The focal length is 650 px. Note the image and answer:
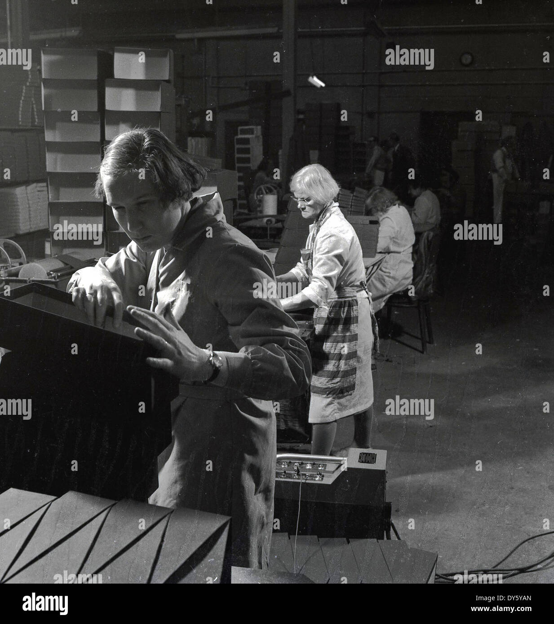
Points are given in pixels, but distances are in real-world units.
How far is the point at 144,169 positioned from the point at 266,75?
22.9 feet

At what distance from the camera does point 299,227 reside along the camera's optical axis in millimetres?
2650

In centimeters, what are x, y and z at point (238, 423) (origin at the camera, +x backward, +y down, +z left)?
(-113, 19, 7)

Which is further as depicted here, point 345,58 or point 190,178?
point 345,58

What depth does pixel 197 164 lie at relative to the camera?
1.07 metres

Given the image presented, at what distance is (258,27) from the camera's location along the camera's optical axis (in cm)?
546

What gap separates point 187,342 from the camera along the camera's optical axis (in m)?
0.89

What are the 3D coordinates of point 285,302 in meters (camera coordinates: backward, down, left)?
(-2.31, -0.03, -0.03)

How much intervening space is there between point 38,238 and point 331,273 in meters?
1.79

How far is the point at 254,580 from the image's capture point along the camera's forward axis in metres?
0.82

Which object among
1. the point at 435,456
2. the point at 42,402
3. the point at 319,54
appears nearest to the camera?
the point at 42,402

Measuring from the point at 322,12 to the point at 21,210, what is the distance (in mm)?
3676

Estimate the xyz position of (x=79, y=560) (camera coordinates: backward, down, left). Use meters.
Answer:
(-0.72, 0.27, 0.22)

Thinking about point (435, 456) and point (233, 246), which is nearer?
point (233, 246)

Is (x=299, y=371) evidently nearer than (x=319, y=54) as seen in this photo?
Yes

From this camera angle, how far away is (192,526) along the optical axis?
2.48 ft

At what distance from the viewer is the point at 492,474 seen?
2.74 metres

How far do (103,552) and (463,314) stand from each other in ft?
16.4

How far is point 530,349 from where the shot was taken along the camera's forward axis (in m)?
4.41

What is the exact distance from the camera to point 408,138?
10062mm

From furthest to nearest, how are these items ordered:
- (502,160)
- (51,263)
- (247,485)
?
(502,160)
(51,263)
(247,485)

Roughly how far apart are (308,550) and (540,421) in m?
2.33
